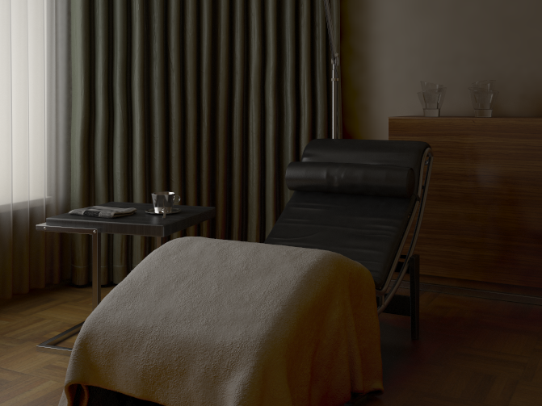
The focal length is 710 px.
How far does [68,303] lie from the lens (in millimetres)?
3524

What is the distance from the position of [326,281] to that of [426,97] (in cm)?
190

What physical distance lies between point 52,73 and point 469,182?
7.20 ft

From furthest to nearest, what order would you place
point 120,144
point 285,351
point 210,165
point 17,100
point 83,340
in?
point 210,165
point 120,144
point 17,100
point 83,340
point 285,351

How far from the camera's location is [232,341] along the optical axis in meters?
1.90

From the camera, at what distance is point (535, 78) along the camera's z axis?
382 cm

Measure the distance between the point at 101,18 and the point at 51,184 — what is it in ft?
2.96

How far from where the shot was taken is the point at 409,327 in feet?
10.5

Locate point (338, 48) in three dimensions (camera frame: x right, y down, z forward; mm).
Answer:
(394, -893, 4060)

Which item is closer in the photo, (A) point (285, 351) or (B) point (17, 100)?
(A) point (285, 351)

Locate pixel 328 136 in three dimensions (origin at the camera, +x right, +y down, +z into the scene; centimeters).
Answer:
(33, -39, 416)

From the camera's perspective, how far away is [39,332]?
3.09m

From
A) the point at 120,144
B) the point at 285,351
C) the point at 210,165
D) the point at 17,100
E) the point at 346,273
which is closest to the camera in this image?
the point at 285,351

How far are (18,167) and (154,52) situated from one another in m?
0.91

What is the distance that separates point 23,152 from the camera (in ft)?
11.4

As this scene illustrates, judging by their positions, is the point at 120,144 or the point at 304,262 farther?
the point at 120,144

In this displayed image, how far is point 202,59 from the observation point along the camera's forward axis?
385cm

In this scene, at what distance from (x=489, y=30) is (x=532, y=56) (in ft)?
0.88

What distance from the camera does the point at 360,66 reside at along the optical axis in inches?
167

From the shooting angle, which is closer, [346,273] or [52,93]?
[346,273]

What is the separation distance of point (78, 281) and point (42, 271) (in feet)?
0.73

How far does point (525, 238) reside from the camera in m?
3.53

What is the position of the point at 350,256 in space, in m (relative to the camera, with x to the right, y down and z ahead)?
(0.31, 0.21, 2.87)
